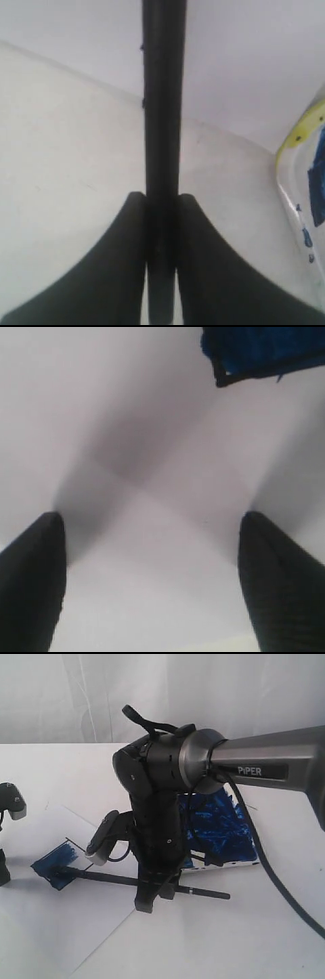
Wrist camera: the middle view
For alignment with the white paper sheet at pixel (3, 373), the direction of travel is left.
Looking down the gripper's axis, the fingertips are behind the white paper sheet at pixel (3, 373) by 0.01 m.
